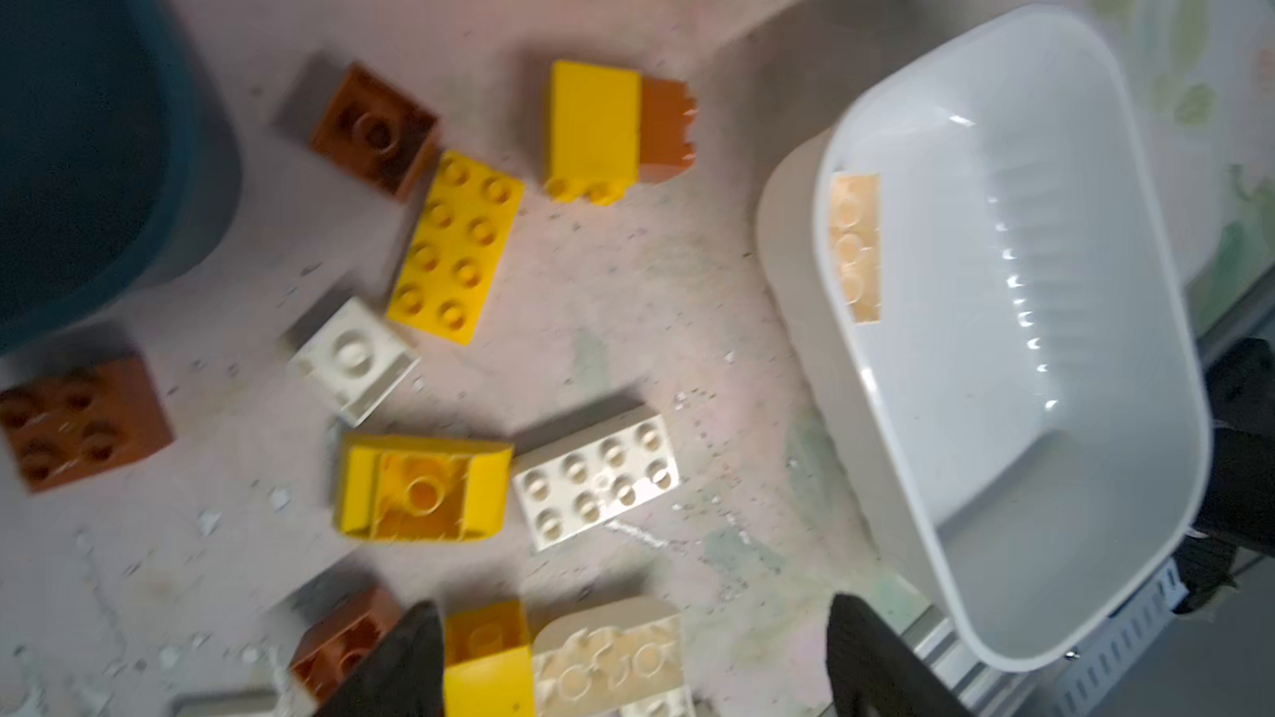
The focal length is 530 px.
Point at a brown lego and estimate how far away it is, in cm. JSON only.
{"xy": [80, 423], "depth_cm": 16.6}
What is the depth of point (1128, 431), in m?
0.275
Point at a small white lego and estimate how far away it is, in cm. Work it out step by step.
Position in the image: (355, 361)
Edge pixels: (321, 327), (388, 393)
Span in the image = sqrt((388 - 321)^2 + (393 - 327)^2) = 94 px
Actual span ≈ 3.3 cm
Distance = focal length * actual span / span in the image = 530 * 3.3 / 94 = 18.6 cm
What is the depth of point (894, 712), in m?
0.069
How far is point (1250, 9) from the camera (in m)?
0.348
